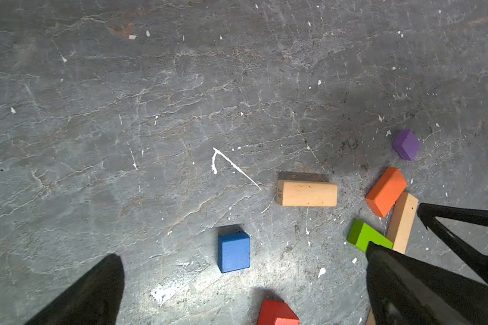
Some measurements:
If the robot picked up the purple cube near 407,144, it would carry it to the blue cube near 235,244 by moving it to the left in the frame.
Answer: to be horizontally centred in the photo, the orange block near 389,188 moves left.
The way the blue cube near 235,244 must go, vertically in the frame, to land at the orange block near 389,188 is up.
